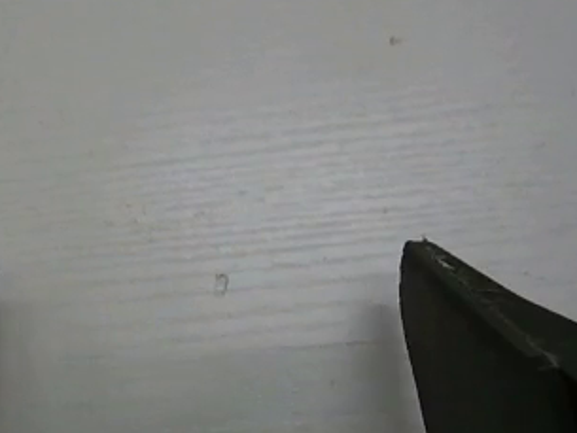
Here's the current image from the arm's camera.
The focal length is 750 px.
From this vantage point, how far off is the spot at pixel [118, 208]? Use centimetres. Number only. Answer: 17.1
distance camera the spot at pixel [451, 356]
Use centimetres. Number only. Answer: 12.0
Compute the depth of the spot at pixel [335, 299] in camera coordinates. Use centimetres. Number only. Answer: 16.9
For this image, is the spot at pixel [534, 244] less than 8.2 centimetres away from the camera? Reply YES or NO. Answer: NO
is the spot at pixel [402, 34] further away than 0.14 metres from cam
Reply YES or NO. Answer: YES
